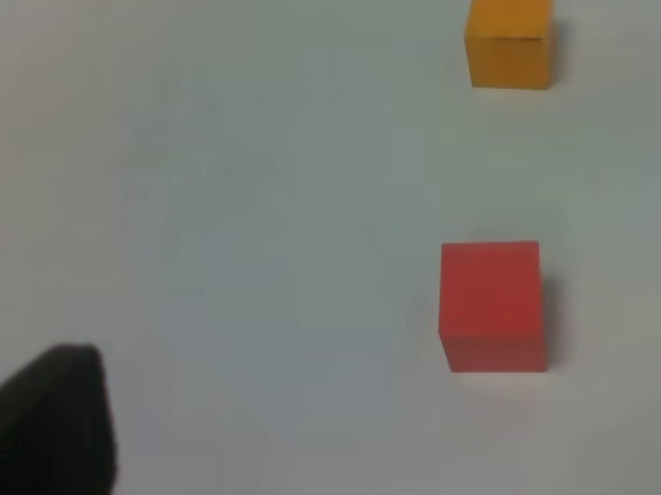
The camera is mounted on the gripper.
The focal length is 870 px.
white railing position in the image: Not in view.
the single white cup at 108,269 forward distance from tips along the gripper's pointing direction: Not in view.
orange cube (x, y): 510,34
